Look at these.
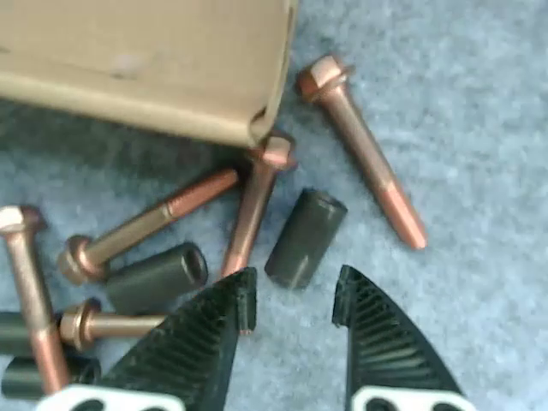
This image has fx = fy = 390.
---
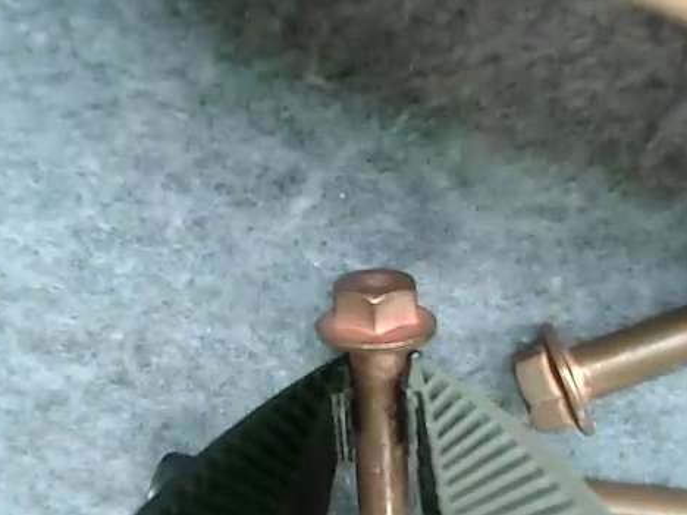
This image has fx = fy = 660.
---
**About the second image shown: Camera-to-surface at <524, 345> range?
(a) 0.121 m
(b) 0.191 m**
a

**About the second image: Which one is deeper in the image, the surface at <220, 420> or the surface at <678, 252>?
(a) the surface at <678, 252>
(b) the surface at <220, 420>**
b

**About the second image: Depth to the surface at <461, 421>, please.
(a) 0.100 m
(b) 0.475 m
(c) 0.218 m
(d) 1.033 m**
a

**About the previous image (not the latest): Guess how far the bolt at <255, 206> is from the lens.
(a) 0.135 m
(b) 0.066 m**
a

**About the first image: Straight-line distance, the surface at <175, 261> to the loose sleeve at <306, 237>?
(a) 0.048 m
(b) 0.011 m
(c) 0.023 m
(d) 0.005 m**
a

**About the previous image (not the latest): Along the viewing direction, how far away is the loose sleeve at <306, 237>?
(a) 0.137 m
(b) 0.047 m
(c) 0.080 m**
a

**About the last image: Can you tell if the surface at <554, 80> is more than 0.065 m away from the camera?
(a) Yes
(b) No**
a

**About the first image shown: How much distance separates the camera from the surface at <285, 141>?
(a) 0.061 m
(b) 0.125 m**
b

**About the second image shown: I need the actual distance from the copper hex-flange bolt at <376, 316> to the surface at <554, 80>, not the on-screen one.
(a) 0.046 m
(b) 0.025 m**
a

